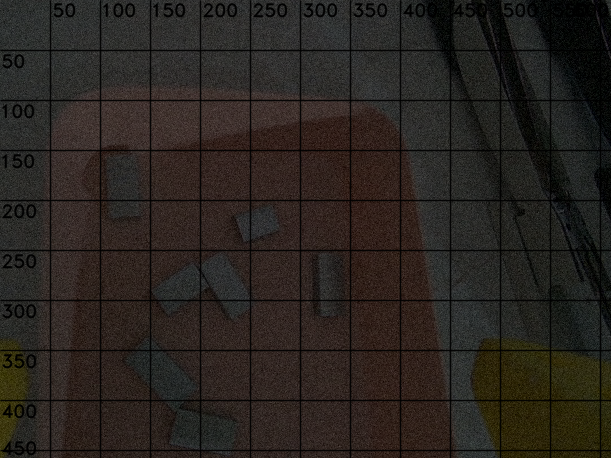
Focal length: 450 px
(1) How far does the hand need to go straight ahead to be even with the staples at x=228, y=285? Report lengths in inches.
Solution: 3.0in.
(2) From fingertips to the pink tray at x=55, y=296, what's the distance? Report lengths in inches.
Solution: 3.2in.
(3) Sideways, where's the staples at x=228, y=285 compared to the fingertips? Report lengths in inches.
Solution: Left: 0.3in.
